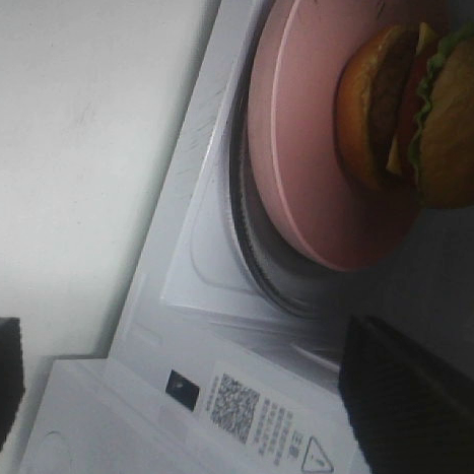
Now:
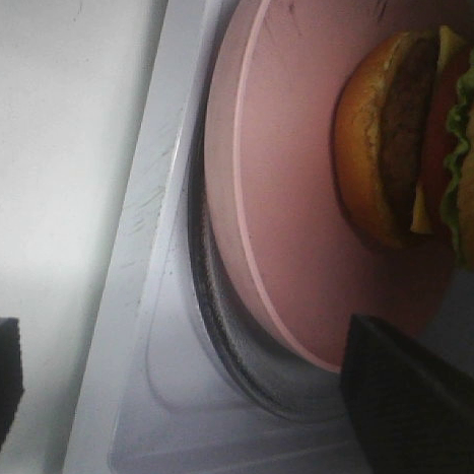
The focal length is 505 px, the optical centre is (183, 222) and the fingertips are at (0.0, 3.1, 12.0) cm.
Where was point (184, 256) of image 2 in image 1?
[224, 170]
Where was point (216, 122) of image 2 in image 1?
[261, 72]
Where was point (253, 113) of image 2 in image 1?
[286, 71]
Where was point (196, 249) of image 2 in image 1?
[234, 165]
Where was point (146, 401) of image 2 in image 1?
[189, 269]
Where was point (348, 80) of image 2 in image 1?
[352, 56]
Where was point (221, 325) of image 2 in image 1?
[244, 226]
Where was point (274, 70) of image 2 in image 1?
[300, 43]
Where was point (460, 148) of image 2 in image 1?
[425, 108]
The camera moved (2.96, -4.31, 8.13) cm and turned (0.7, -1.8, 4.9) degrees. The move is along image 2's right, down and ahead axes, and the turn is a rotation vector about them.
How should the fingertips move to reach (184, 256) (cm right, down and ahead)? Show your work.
Match in image 1: (224, 170)
Lens distortion: small
Corrected for the turn = (224, 170) rotated by (-0.7, 1.8, -4.9) degrees = (236, 172)
Disparity in y = 172 - 256 = -84 px
Pixels from centre = 172 - 222 = -50 px
Depth = (focal length * move down - pixels from centre * move ahead) / disparity = (505 * (-4.31) - (-50) * 8.13) / (-84) = (-2176.55 - (-406.5)) / (-84) = -1770.05 / (-84) = 21.1 cm
Right of the camera = (x - centre x) * depth / focal length = (184 - 183) * 21.1 / 505 = 0.0 cm
Down from the camera = (y - centre y) * depth / focal length = (256 - 222) * 21.1 / 505 = 1.4 cm
From the fingertips = (right, down, depth) - fingertips = (0.0, 1.4, 21.1) - (0.0, 3.1, 12.0) = (0.0, -1.7, 9.1) cm
Would closing now pinch that exact spot? no
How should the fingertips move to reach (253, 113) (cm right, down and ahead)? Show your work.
Match in image 1: (286, 71)
Lens distortion: small
Corrected for the turn = (286, 71) rotated by (-0.7, 1.8, -4.9) degrees = (289, 68)
Disparity in y = 68 - 113 = -45 px
Pixels from centre = 68 - 222 = -154 px
Depth = (focal length * move down - pixels from centre * move ahead) / disparity = (505 * (-4.31) - (-154) * 8.13) / (-45) = (-2176.55 - (-1252.02)) / (-45) = -924.53 / (-45) = 20.5 cm
Right of the camera = (x - centre x) * depth / focal length = (253 - 183) * 20.5 / 505 = 2.8 cm
Down from the camera = (y - centre y) * depth / focal length = (113 - 222) * 20.5 / 505 = -4.4 cm
From the fingertips = (right, down, depth) - fingertips = (2.8, -4.4, 20.5) - (0.0, 3.1, 12.0) = (2.8, -7.5, 8.5) cm
Would closing now pinch that exact spot? no
